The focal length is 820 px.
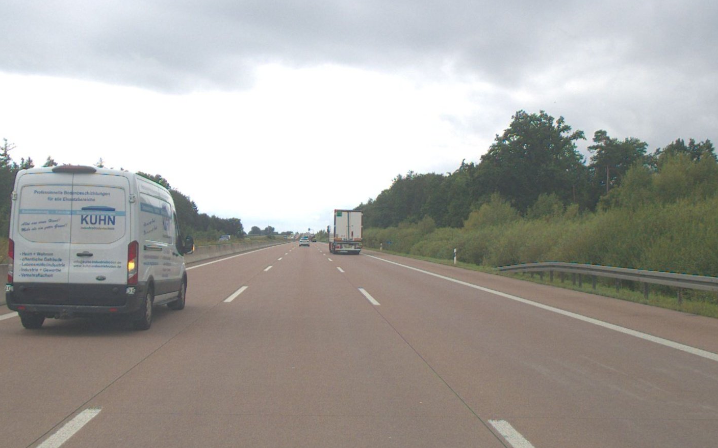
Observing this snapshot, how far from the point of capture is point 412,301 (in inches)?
802

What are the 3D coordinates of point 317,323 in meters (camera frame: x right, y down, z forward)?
(-0.74, 1.71, 14.79)

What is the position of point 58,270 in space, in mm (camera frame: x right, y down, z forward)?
(-3661, 543, 9895)

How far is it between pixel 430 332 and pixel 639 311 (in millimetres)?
6903

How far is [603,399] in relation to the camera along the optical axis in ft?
26.8

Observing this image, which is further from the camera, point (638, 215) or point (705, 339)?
point (638, 215)

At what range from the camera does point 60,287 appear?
980 cm

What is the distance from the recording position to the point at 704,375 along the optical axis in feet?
32.1

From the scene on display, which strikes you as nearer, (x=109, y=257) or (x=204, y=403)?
(x=204, y=403)

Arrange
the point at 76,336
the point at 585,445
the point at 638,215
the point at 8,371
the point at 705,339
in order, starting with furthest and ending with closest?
the point at 638,215 → the point at 705,339 → the point at 76,336 → the point at 8,371 → the point at 585,445

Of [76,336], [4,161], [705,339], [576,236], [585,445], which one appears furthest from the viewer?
[576,236]

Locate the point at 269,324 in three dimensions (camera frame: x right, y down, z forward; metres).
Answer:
(-1.60, 1.70, 14.59)

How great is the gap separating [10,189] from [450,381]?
570cm

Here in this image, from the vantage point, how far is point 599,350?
11.8 m

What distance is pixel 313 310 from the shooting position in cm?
1735

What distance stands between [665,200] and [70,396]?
33422mm

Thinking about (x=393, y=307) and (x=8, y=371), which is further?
(x=393, y=307)

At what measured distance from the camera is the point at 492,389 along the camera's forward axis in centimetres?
862

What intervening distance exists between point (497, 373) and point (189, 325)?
21.0 feet

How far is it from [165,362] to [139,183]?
3562 millimetres

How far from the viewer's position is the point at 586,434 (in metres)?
6.68

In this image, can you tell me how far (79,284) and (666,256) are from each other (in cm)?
2181

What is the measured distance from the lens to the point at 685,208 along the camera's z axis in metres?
31.0
